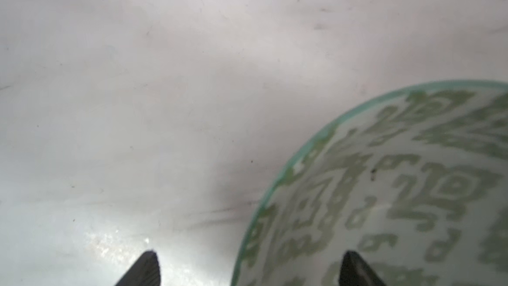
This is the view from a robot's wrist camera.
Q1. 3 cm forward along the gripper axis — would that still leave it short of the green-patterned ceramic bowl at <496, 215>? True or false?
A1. False.

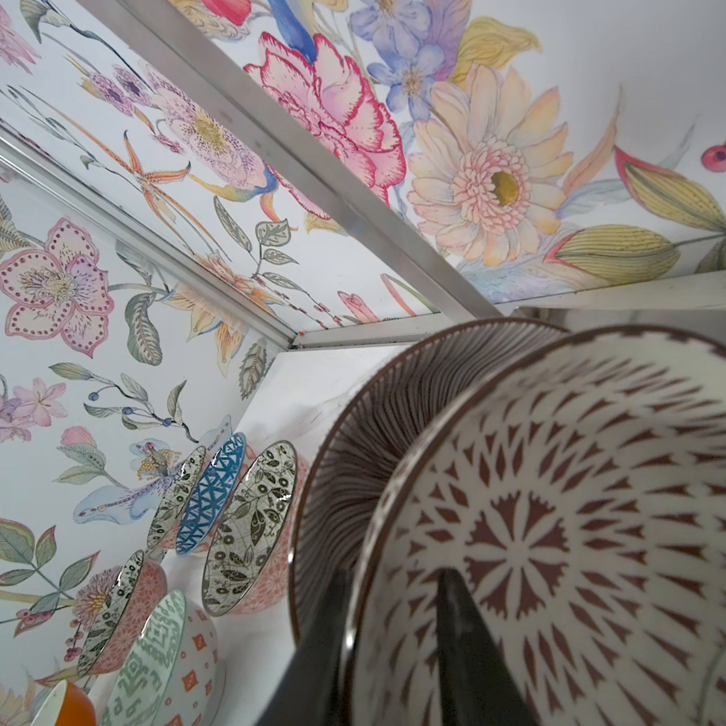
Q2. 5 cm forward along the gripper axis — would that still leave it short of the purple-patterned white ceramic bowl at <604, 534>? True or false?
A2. False.

